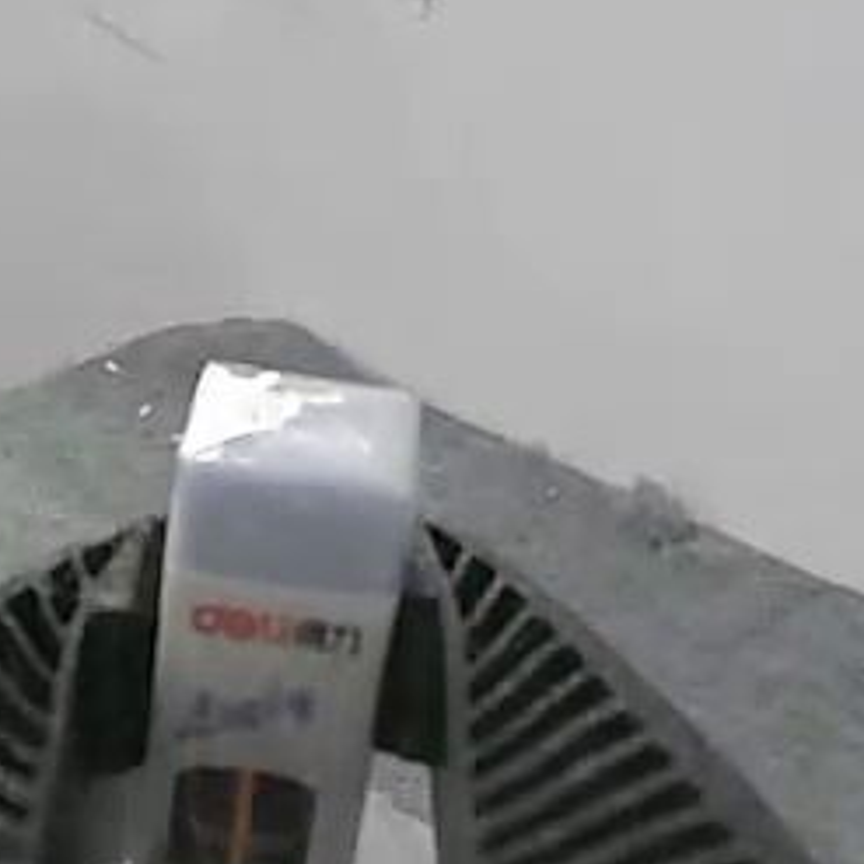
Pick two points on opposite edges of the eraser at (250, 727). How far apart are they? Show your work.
Actual span ~ 1.6 cm
Opposite edges: (153, 714), (371, 745)
Span in pixels = sqrt((371 - 153)**2 + (745 - 714)**2) = 220 px
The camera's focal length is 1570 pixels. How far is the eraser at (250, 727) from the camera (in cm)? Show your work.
Distance from the camera = focal length * actual span / span in pixels = 1570 * 1.6 / 220 = 11.4 cm
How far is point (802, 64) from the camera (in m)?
0.569
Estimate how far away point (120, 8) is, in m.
0.922
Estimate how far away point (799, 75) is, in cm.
57.1
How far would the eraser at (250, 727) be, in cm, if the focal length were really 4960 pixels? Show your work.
Distance from the camera = focal length * actual span / span in pixels = 4960 * 1.6 / 220 = 36.1 cm
